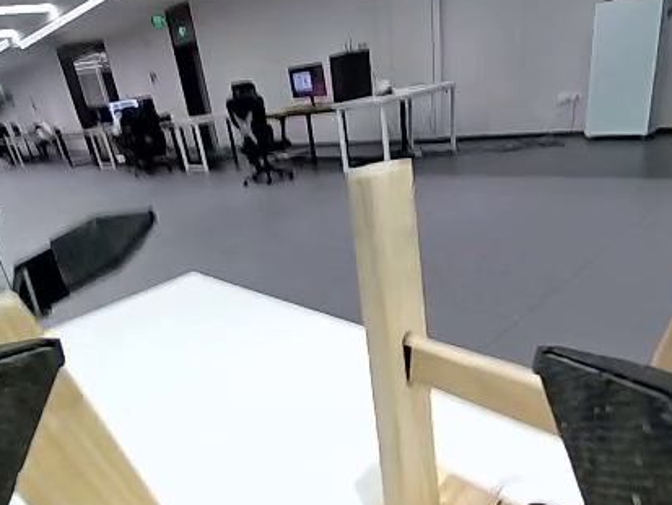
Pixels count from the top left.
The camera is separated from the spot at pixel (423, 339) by 25.3 cm.
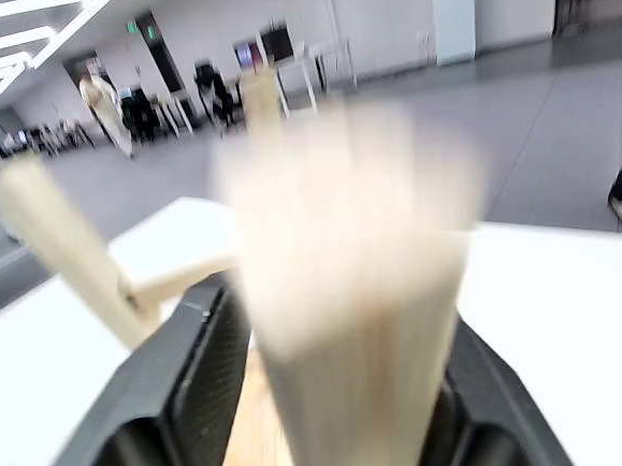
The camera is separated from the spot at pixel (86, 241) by 20.2 cm.
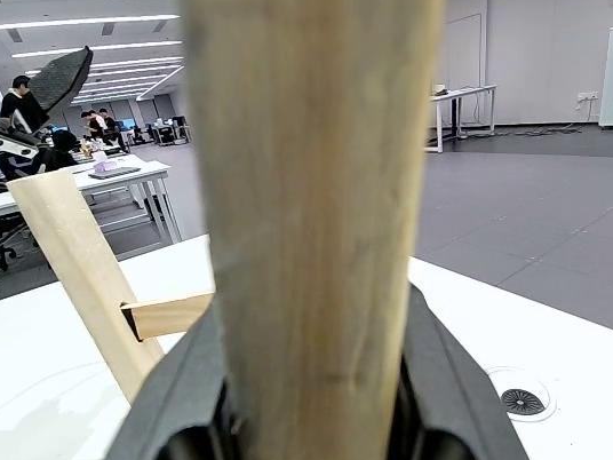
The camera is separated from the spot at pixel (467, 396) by 5.5 cm.
